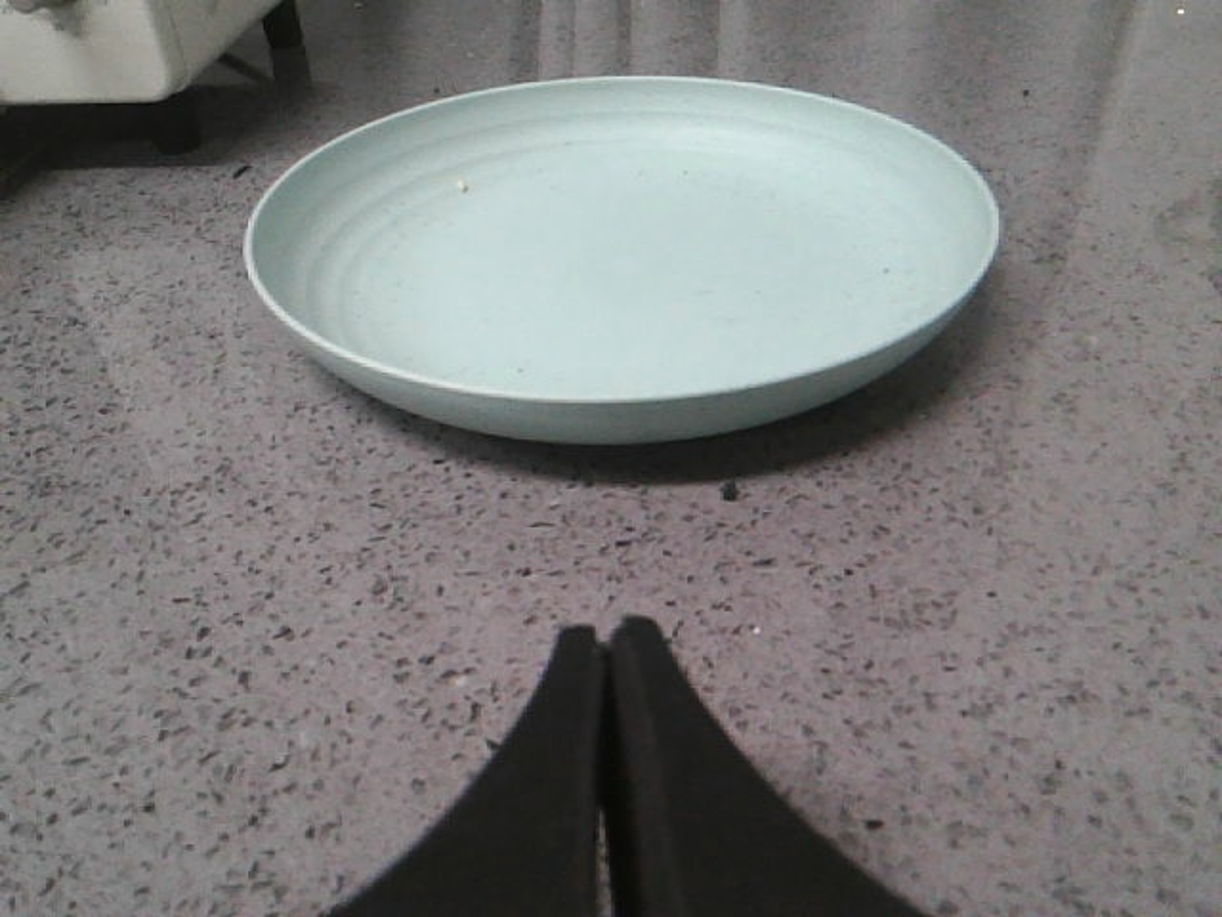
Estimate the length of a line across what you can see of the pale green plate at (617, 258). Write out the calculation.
True size ≈ 18.2 cm
Edge pixels: (247, 259), (990, 259)
Apparent size = 990 - 247 = 743 px
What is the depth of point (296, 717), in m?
0.161
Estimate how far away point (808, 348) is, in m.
0.242
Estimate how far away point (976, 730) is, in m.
0.156
